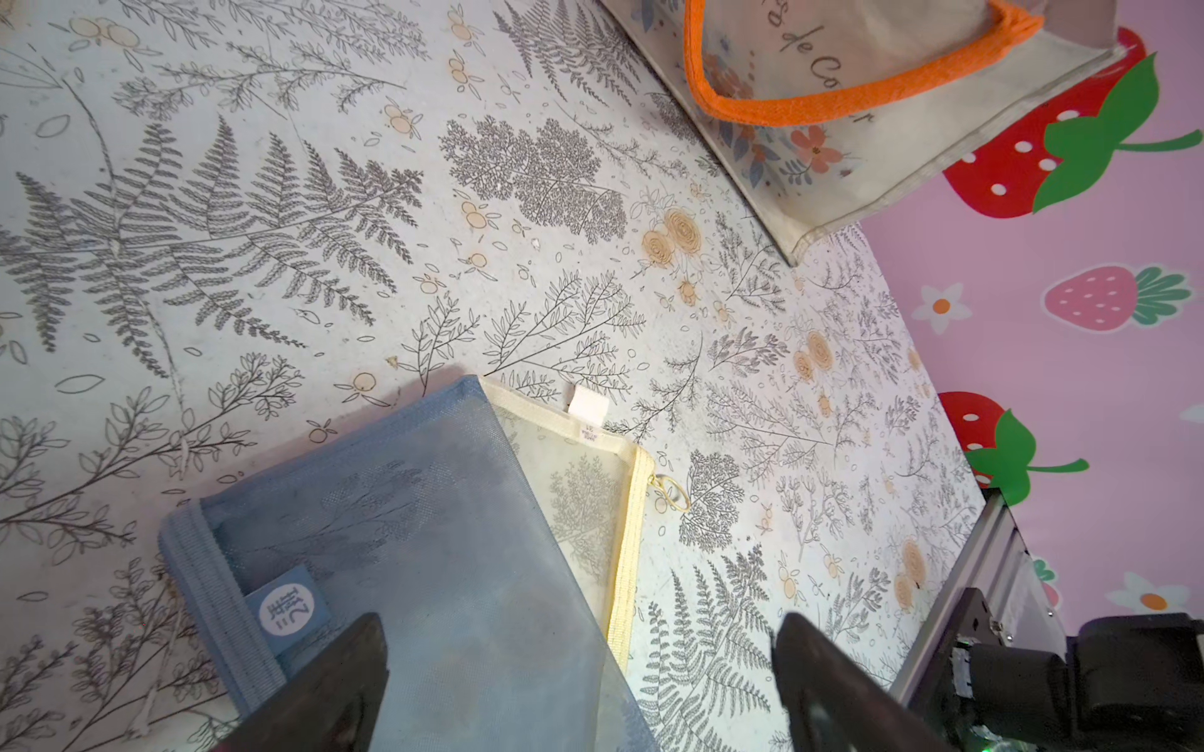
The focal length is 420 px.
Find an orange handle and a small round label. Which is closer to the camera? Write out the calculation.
Orange handle: pixel (804, 111), depth: about 27.6 cm
Small round label: pixel (286, 609), depth: about 14.0 cm
Compare the depths: 14.0 < 27.6
Closer to the camera: small round label
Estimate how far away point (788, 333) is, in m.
0.374
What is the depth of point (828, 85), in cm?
27.0
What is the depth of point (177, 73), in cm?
17.7
